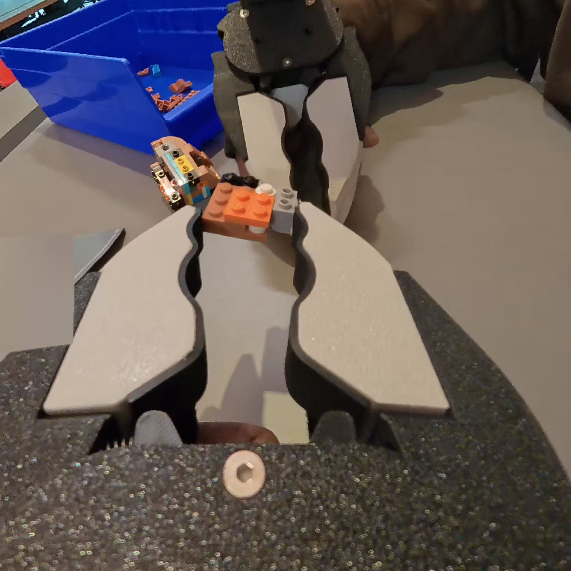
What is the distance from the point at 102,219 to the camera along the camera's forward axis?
282 mm

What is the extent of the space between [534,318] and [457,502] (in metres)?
0.170

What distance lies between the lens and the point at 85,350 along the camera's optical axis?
2.79 inches

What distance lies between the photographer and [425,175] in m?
0.265

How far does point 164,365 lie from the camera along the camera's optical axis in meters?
0.070

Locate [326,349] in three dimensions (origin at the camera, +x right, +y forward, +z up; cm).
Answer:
(0.8, 7.7, -1.2)

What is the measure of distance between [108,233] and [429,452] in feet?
0.874

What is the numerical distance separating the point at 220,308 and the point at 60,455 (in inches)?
6.31

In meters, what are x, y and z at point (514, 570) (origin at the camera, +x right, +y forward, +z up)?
(0.026, 0.050, -0.032)

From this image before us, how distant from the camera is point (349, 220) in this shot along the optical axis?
247mm

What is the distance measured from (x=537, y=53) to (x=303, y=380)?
1.352 ft

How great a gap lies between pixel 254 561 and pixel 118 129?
38.5 cm

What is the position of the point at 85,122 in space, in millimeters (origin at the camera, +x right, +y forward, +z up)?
(-236, 364, 192)

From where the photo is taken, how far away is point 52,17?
223.5 centimetres

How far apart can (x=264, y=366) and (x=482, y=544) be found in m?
0.145

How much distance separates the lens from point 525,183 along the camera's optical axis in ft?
0.811

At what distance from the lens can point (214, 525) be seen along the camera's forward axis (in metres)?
0.049

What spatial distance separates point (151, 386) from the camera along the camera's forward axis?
0.219 feet
